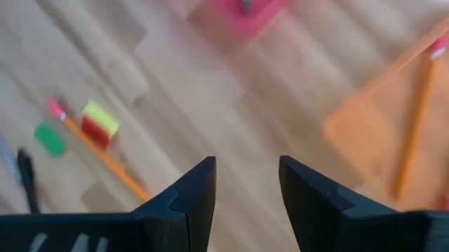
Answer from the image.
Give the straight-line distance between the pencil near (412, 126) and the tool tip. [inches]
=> about 9.7 in
